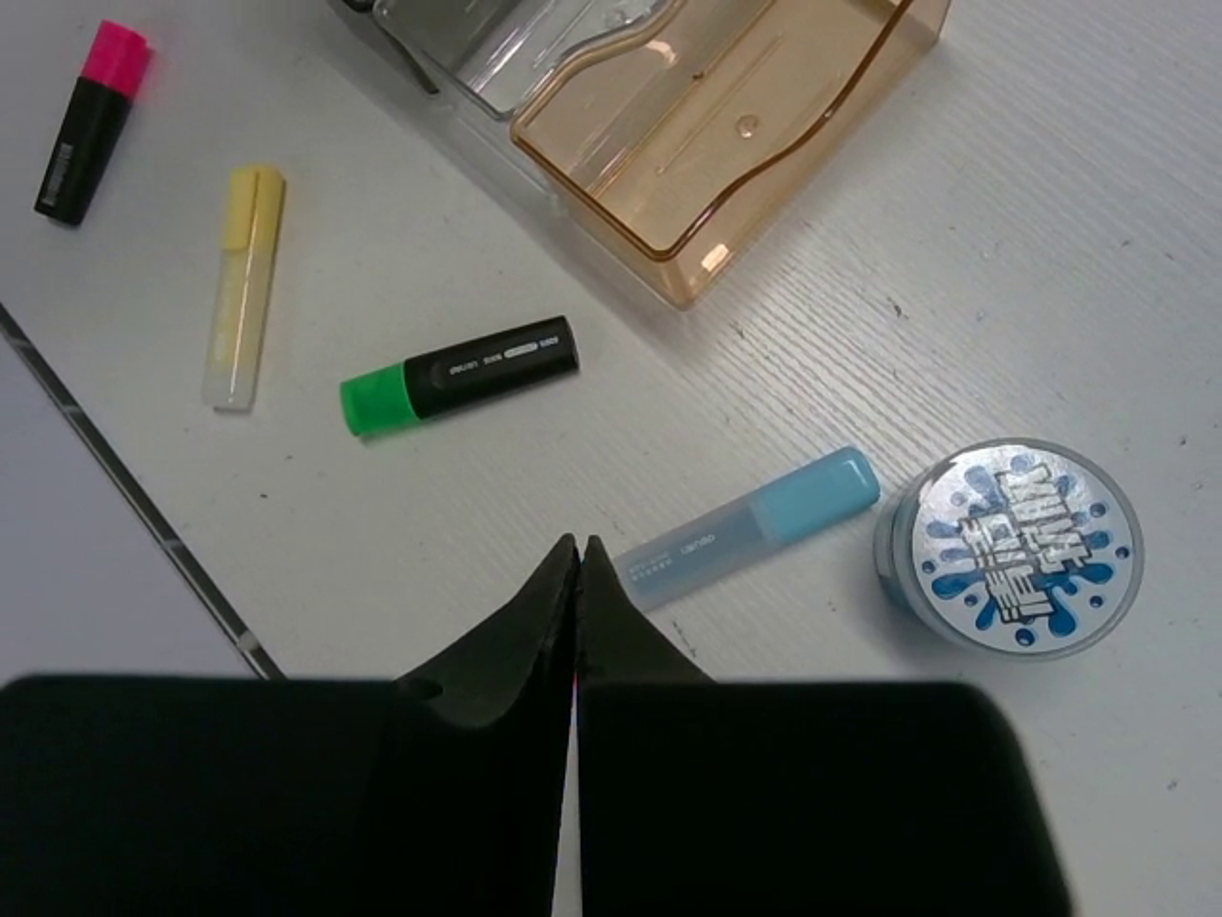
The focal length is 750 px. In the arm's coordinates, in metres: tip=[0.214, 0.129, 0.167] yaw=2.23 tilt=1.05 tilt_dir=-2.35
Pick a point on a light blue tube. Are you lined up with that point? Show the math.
Light blue tube: pixel (833, 488)
Where the gripper would land if lowered straight down: (676, 567)
Offset right in the picture ≈ 0.059 m
Offset up in the picture ≈ 0.029 m
Picture right, in the arm's axes = (cos(yaw), sin(yaw)) = (cos(2.23), sin(2.23)) = (-0.612, 0.790)
Picture up, in the arm's axes = (-sin(yaw), cos(yaw)) = (-0.790, -0.612)
Move = offset right * picture right + offset up * picture up = 0.059 * (-0.612, 0.790) + 0.029 * (-0.790, -0.612) = (-0.059, 0.029) m
New position = tip + move = (0.214, 0.129) + (-0.059, 0.029) = (0.155, 0.158) m
Distance to move = sqrt((-0.059)^2 + 0.029^2) = 0.066 m
Lined up (within 0.02 m)? 0.066 >= 0.02, so no
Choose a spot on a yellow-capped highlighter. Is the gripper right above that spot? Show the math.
Yellow-capped highlighter: pixel (256, 186)
Where the gripper would land if lowered straight down: (676, 567)
Offset right in the picture ≈ -0.198 m
Offset up in the picture ≈ 0.176 m
Picture right, in the arm's axes = (cos(yaw), sin(yaw)) = (cos(2.23), sin(2.23)) = (-0.612, 0.790)
Picture up, in the arm's axes = (-sin(yaw), cos(yaw)) = (-0.790, -0.612)
Move = offset right * picture right + offset up * picture up = -0.198 * (-0.612, 0.790) + 0.176 * (-0.790, -0.612) = (-0.018, -0.264) m
New position = tip + move = (0.214, 0.129) + (-0.018, -0.264) = (0.196, -0.135) m
Distance to move = sqrt((-0.018)^2 + (-0.264)^2) = 0.265 m
Lined up (within 0.02 m)? 0.265 >= 0.02, so no
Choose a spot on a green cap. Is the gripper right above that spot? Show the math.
Green cap: pixel (375, 400)
Where the gripper would land if lowered straight down: (676, 567)
Offset right in the picture ≈ -0.129 m
Offset up in the picture ≈ 0.070 m
Picture right, in the arm's axes = (cos(yaw), sin(yaw)) = (cos(2.23), sin(2.23)) = (-0.612, 0.790)
Picture up, in the arm's axes = (-sin(yaw), cos(yaw)) = (-0.790, -0.612)
Move = offset right * picture right + offset up * picture up = -0.129 * (-0.612, 0.790) + 0.070 * (-0.790, -0.612) = (0.024, -0.145) m
New position = tip + move = (0.214, 0.129) + (0.024, -0.145) = (0.238, -0.016) m
Distance to move = sqrt(0.024^2 + (-0.145)^2) = 0.147 m
Lined up (within 0.02 m)? 0.147 >= 0.02, so no
